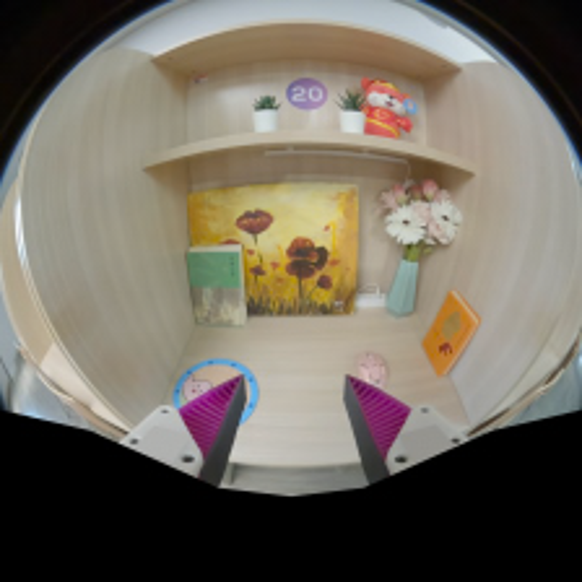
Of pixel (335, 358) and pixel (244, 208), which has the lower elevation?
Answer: pixel (335, 358)
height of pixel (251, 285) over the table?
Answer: 4 in
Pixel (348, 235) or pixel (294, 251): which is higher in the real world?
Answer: pixel (348, 235)
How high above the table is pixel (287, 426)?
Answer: 0 in
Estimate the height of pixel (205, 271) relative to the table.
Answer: 7 in
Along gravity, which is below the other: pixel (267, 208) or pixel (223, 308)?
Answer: pixel (223, 308)
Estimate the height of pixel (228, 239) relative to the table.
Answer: 10 in
